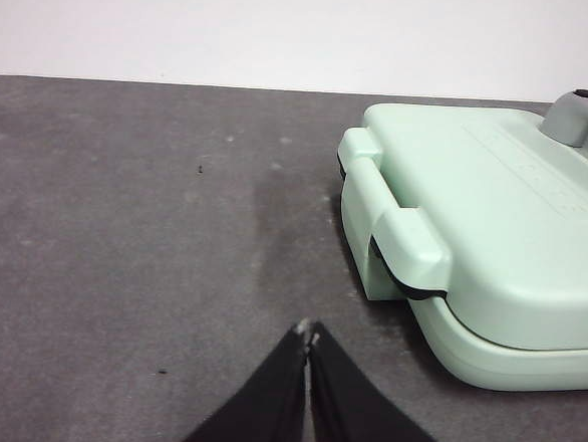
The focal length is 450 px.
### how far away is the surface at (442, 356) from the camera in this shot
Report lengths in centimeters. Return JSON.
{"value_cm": 23.4}

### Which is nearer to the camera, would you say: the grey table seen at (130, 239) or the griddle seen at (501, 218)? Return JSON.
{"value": "griddle"}

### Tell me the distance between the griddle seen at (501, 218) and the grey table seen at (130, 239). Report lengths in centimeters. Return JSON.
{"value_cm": 25.7}

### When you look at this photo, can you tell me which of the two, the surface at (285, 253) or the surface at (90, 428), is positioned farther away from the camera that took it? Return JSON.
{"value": "surface at (285, 253)"}

